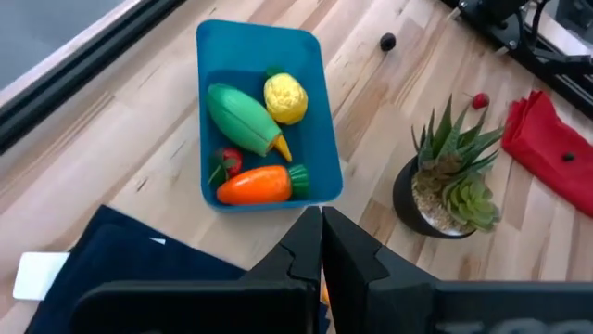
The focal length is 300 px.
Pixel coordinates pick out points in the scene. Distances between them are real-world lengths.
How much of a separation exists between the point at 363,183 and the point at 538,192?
11.92 inches

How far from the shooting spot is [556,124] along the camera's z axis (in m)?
0.48

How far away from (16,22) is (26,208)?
132.8 cm

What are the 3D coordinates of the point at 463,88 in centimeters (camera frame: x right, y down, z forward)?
(26.1, -12.8, 47.1)

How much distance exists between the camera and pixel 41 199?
25.9 centimetres

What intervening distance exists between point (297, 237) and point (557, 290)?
5.3cm

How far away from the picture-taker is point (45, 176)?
265mm

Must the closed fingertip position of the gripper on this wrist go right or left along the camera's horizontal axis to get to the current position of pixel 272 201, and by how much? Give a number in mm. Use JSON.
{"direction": "left", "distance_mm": 35}

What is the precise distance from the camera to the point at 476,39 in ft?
1.70

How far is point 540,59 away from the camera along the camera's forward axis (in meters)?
0.52

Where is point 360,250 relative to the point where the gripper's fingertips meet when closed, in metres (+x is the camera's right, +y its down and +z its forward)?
(0.005, 0.000, -0.038)

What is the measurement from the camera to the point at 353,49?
16.69 inches

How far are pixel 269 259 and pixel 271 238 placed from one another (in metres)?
0.25

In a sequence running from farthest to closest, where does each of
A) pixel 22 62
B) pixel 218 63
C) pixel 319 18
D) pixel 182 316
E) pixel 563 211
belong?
pixel 22 62
pixel 563 211
pixel 319 18
pixel 218 63
pixel 182 316

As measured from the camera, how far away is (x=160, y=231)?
0.924ft

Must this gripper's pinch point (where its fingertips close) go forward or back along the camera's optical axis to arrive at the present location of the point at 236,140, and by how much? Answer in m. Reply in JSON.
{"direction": "forward", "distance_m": 0.192}

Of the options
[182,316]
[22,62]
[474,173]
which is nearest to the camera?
[182,316]

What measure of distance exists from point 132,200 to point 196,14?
0.770 ft

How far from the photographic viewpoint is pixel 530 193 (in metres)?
0.45

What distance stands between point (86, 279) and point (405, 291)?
0.940ft

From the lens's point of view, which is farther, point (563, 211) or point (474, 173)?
point (563, 211)

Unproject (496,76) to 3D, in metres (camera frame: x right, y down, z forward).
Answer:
(0.336, -0.158, 0.505)

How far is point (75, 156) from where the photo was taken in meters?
0.28

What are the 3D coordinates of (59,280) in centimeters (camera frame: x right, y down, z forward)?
(-19.3, 9.0, 24.0)

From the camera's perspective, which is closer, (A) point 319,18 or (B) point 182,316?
(B) point 182,316

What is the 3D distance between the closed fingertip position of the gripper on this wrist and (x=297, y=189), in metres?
0.19

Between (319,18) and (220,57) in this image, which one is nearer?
(220,57)
